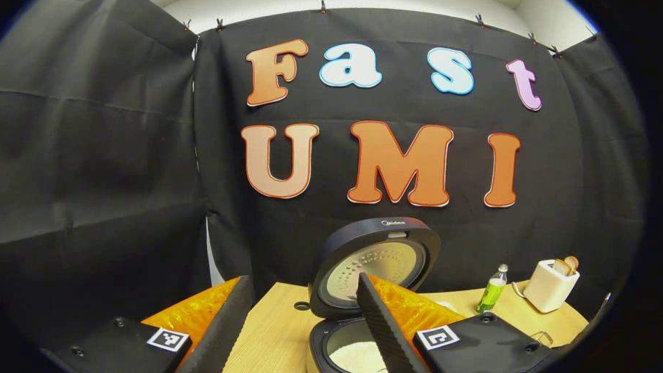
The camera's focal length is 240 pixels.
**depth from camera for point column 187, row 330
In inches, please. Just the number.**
3

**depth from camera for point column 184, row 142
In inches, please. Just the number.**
33

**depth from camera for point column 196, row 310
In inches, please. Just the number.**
3

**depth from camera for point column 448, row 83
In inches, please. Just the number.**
29

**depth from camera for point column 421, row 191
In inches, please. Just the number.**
31

